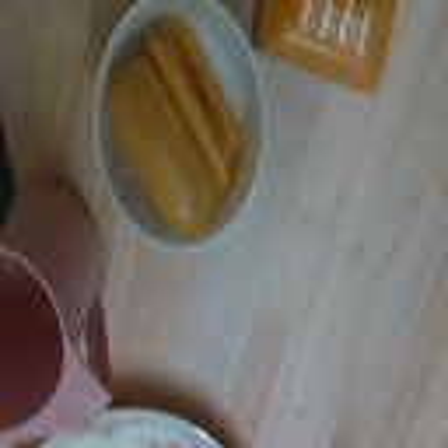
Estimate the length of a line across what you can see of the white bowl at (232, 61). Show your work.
Real size ≈ 12.0 cm
Edges: (96, 126), (264, 126)
Size in the image = 264 - 96 = 168 px
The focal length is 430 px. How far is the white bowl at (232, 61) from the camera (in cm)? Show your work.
Depth = focal length × real size / size in the image = 430 × 12.0 / 168 = 30.7 cm
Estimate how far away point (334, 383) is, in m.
0.367
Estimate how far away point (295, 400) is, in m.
0.369
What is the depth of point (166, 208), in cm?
29.9
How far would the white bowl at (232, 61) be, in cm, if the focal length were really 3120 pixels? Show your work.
Depth = focal length × real size / size in the image = 3120 × 12.0 / 168 = 222.9 cm
